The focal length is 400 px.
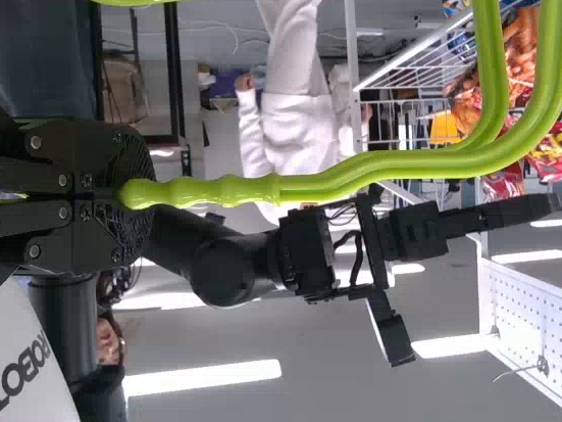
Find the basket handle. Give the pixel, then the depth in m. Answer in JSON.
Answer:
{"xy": [373, 166], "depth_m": 0.158}

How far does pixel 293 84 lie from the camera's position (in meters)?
1.530

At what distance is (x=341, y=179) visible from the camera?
160mm

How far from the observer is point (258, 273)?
1.329ft

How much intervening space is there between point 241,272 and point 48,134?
0.292 m

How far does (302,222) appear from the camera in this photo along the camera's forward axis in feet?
1.325

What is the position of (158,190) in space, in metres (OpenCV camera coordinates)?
(-0.049, -0.008, 0.161)

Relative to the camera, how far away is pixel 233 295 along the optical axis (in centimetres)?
40.2

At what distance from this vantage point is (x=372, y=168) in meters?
0.158

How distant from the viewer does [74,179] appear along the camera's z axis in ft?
0.439

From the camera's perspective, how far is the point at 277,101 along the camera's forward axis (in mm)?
1579

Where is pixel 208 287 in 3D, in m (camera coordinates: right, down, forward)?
(-0.072, 0.076, 0.406)
